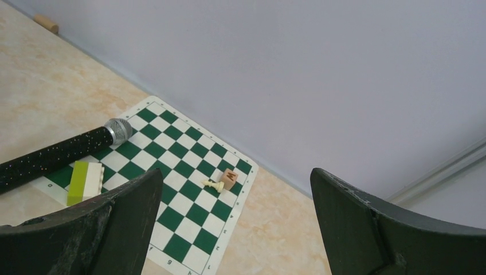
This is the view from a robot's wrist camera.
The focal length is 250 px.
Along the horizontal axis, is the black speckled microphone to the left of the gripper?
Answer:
Yes.
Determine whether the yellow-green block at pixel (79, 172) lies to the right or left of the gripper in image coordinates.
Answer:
Left.
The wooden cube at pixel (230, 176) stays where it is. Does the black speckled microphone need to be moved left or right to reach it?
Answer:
Right.
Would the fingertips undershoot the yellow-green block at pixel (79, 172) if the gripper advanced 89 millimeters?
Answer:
Yes.
